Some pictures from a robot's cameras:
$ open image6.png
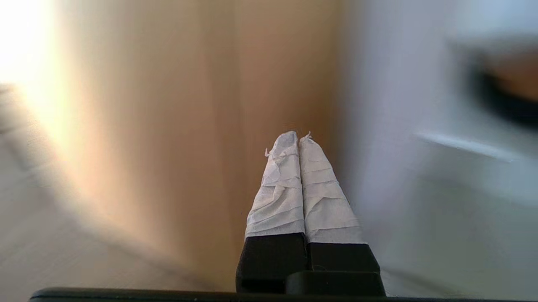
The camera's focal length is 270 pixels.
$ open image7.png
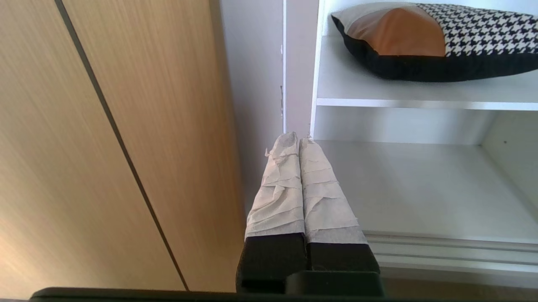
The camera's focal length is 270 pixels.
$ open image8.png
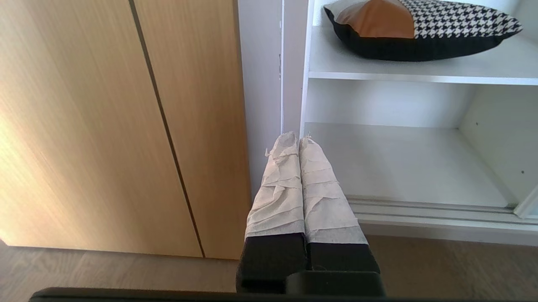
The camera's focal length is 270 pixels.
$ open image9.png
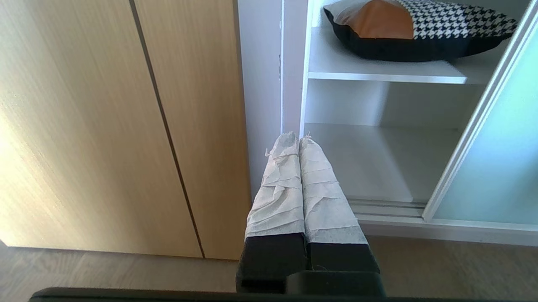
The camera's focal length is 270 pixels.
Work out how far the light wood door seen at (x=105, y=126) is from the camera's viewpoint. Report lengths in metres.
0.578
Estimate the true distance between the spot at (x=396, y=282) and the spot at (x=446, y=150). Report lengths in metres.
0.674
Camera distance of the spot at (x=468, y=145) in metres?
0.728
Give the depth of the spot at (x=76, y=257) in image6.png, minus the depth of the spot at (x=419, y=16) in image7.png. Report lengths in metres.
0.325
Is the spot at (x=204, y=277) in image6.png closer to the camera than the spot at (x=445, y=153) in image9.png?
yes
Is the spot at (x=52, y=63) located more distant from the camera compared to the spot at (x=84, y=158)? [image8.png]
no
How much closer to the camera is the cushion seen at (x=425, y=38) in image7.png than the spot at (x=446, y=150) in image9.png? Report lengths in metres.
0.609
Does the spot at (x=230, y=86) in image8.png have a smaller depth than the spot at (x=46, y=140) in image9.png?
yes
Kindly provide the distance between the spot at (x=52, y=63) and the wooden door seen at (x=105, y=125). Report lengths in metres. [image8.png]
0.142
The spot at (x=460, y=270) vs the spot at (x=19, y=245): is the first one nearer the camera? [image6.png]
yes
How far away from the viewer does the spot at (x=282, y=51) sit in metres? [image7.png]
0.432
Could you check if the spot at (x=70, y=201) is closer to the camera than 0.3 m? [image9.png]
no
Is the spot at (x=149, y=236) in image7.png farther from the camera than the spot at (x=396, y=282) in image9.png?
no
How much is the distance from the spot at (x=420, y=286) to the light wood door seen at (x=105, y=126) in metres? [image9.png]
0.957
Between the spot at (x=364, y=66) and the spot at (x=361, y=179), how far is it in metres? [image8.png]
0.473
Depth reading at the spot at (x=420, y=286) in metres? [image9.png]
0.822
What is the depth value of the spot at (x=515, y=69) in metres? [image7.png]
0.583
